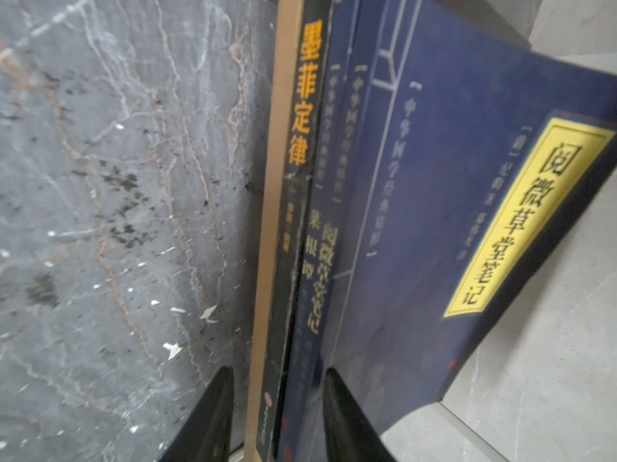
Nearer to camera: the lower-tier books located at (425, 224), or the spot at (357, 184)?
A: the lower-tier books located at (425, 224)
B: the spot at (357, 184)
B
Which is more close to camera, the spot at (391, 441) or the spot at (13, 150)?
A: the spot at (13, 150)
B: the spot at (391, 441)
A
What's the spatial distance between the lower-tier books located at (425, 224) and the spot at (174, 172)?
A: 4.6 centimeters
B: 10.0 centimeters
B
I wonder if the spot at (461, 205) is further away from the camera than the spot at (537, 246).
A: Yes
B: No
B
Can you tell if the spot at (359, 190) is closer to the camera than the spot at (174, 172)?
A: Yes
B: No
A
